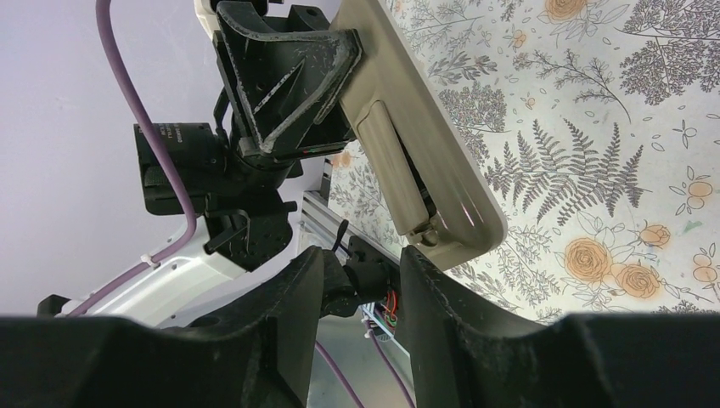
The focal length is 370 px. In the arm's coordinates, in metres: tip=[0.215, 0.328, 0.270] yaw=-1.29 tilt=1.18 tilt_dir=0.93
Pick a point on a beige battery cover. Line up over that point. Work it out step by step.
Beige battery cover: pixel (393, 110)
Where the gripper would land: (636, 219)
Gap right in the picture ≈ 0.000 m
Gap up in the picture ≈ 0.059 m
Picture right, in the arm's axes = (cos(yaw), sin(yaw)) = (cos(-1.29), sin(-1.29)) = (0.277, -0.961)
Picture up, in the arm's axes = (-sin(yaw), cos(yaw)) = (0.961, 0.277)
Move = gap right × picture right + gap up × picture up = 0.000 × (0.277, -0.961) + 0.059 × (0.961, 0.277) = (0.057, 0.016) m
New position = tip + move = (0.215, 0.328) + (0.057, 0.016) = (0.272, 0.344) m
Length of the move = √(0.057² + 0.016²) = 0.059 m
Already lined up (within 0.02 m)? 0.059 ≥ 0.02, so no
